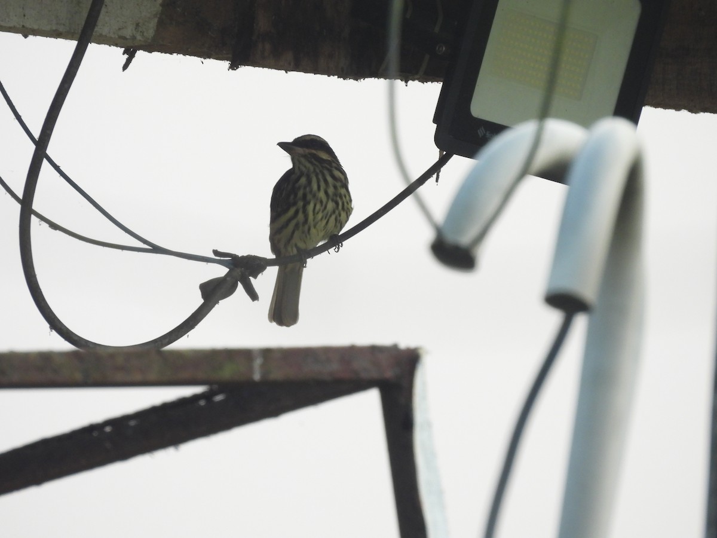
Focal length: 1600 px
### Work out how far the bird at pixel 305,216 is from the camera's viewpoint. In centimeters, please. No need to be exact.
153 cm

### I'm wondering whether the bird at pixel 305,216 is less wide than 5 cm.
no

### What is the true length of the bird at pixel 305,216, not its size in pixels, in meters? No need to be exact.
0.19 m

